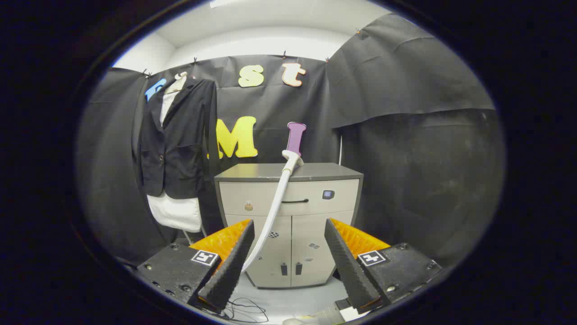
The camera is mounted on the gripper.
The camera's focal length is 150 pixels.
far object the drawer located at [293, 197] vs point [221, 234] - The drawer located at [293, 197]
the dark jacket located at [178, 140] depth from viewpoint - 45.4 cm
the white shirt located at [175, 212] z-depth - 42.3 cm
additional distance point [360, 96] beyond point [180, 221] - 17.2 cm
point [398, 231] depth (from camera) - 43.9 cm
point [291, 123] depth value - 97.8 cm
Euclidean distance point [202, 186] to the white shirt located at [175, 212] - 19.8 cm
